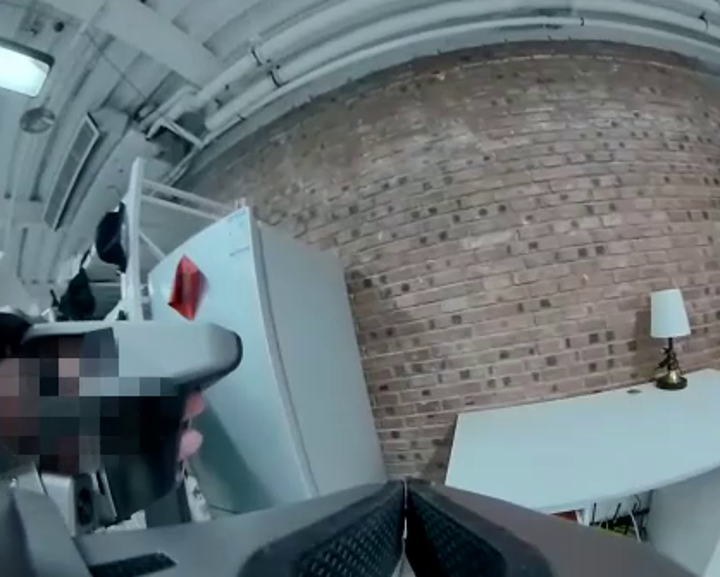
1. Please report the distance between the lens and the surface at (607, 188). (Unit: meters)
Close to 0.781 meters.
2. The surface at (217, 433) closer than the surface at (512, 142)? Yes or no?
Yes
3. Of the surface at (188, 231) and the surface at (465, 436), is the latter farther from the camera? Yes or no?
No
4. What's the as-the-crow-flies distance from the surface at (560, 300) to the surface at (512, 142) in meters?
Around 0.705 meters.
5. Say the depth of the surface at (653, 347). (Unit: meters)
Approximately 0.630 meters.
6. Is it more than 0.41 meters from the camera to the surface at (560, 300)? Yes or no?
Yes
